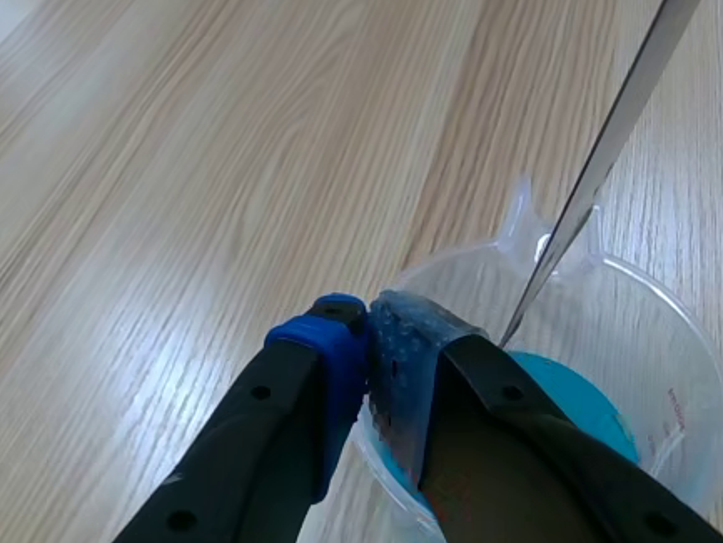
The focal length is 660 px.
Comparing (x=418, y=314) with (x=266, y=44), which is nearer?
(x=418, y=314)

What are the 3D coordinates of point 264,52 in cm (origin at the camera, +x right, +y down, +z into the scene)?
(-6.2, -13.8, 41.5)

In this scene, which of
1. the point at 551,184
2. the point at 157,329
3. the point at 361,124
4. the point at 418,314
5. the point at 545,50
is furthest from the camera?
the point at 545,50

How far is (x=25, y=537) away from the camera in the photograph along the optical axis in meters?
0.235

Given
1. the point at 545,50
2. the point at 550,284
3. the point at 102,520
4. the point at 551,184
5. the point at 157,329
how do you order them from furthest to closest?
the point at 545,50 > the point at 551,184 > the point at 157,329 > the point at 102,520 > the point at 550,284

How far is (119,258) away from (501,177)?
0.194m

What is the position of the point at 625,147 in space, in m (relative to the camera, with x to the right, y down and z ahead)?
(0.132, -0.062, 0.340)

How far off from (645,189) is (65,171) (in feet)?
0.999

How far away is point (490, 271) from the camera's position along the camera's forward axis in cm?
20.0

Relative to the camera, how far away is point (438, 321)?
0.350 feet

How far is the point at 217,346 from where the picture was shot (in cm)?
28.3

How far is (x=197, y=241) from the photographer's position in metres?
0.322

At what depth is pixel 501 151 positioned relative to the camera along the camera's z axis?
1.131ft

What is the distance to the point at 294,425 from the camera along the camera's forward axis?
8.8cm

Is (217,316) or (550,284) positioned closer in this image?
(550,284)

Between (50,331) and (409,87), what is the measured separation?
234 millimetres

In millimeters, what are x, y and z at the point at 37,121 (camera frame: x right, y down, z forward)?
(-199, -93, 392)

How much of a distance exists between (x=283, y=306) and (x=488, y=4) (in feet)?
0.840

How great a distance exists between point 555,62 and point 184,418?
0.931ft

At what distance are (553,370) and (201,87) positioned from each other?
0.913 feet

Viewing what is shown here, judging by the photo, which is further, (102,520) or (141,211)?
(141,211)

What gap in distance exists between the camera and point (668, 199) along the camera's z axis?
0.316 meters

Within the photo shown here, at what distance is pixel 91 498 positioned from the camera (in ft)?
0.798
